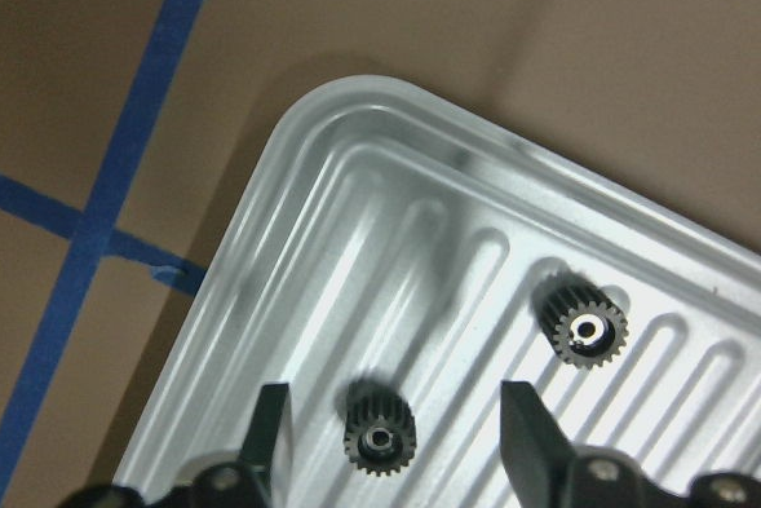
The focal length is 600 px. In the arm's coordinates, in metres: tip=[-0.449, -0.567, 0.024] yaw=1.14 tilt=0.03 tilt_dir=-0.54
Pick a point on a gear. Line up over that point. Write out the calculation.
Gear: pixel (380, 431)
Spot straight below the gripper: (389, 374)
Offset right in the image ≈ -0.003 m
Offset up in the image ≈ -0.016 m
Image right, in the arm's axes = (cos(yaw), sin(yaw)) = (cos(1.14), sin(1.14)) = (0.418, 0.909)
Image up, in the arm's axes = (-sin(yaw), cos(yaw)) = (-0.909, 0.418)
Move = offset right × image right + offset up × image up = -0.003 × (0.418, 0.909) + (-0.016) × (-0.909, 0.418) = (0.013, -0.009) m
New position = tip + move = (-0.449, -0.567) + (0.013, -0.009) = (-0.436, -0.576) m
Distance to move = √(0.013² + (-0.009)²) = 0.016 m
Lined up before the move (within 0.02 m)? 0.016 < 0.02, so yes
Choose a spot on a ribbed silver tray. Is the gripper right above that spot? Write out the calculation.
Ribbed silver tray: pixel (397, 230)
Spot straight below the gripper: (389, 374)
Offset right in the image ≈ 0.003 m
Offset up in the image ≈ 0.046 m
Image right, in the arm's axes = (cos(yaw), sin(yaw)) = (cos(1.14), sin(1.14)) = (0.418, 0.909)
Image up, in the arm's axes = (-sin(yaw), cos(yaw)) = (-0.909, 0.418)
Move = offset right × image right + offset up × image up = 0.003 × (0.418, 0.909) + 0.046 × (-0.909, 0.418) = (-0.041, 0.022) m
New position = tip + move = (-0.449, -0.567) + (-0.041, 0.022) = (-0.490, -0.545) m
Distance to move = √((-0.041)² + 0.022²) = 0.047 m
Lined up (within 0.02 m)? 0.047 ≥ 0.02, so no
